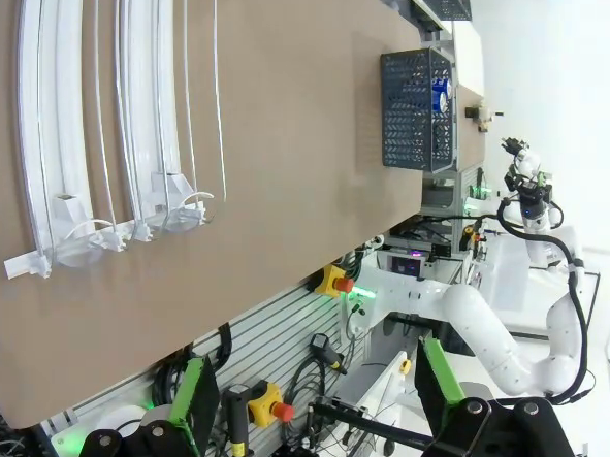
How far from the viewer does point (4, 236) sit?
0.843 ft

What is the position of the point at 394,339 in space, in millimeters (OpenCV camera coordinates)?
(1012, 1244, 3975)

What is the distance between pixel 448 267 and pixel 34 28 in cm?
307.6

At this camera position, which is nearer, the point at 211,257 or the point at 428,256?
the point at 211,257

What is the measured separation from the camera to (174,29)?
1.247 ft

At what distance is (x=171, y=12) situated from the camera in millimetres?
366

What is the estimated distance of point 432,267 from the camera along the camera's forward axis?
3.03m

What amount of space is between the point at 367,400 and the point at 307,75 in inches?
38.75

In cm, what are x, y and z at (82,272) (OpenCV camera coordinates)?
(-22.5, 4.2, 33.0)

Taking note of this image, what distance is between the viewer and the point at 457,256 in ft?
8.89

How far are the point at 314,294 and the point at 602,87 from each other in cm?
446.3

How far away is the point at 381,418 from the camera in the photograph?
1.18m

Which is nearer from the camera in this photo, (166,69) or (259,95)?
(166,69)

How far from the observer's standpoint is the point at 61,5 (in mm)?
258

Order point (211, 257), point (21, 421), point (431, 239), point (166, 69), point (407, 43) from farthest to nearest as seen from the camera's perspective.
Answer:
point (431, 239) > point (407, 43) > point (211, 257) > point (166, 69) > point (21, 421)

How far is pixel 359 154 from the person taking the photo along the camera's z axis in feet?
2.60

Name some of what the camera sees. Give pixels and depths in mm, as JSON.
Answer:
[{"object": "dispenser", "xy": [74, 142], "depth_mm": 303}]

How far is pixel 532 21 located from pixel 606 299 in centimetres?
365.1
